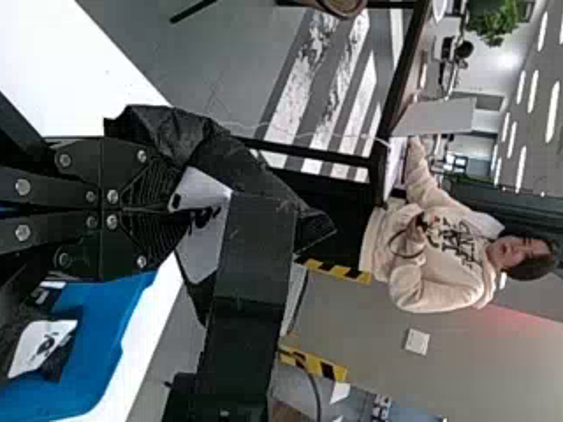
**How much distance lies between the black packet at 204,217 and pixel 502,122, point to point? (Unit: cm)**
roughly 1077 cm

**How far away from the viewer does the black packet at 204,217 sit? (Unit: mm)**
Approximately 225 mm.

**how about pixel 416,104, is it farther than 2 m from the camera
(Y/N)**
N

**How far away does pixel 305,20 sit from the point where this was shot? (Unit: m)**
Estimated at 2.65 m.

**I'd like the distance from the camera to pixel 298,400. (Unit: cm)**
Roughly 288 cm from the viewpoint.

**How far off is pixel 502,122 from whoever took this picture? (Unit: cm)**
It's roughly 915 cm from the lens.

